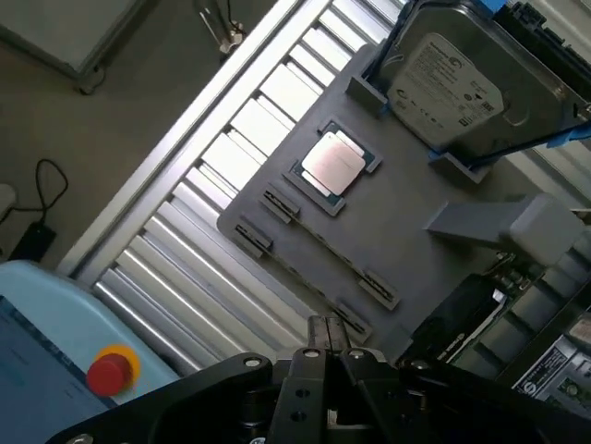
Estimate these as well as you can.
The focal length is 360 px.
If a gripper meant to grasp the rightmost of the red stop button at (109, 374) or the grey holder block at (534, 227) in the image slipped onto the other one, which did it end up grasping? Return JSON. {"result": "the red stop button"}
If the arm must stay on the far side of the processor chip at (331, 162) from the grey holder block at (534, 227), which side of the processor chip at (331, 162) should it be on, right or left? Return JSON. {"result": "left"}
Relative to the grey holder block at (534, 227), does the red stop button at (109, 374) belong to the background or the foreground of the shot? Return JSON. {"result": "the background"}
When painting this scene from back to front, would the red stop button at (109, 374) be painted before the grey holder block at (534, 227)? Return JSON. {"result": "yes"}
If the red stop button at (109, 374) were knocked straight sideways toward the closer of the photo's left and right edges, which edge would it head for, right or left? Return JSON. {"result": "left"}
